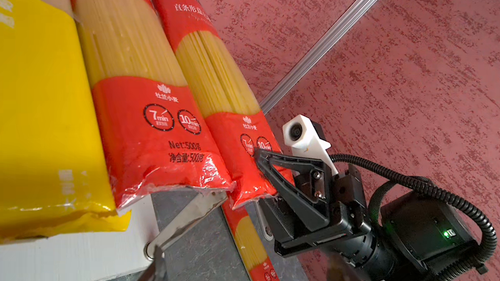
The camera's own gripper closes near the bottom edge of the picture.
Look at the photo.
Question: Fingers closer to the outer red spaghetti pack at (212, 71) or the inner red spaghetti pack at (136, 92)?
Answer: The inner red spaghetti pack

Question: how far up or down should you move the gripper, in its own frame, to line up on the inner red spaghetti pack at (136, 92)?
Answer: 31 mm up

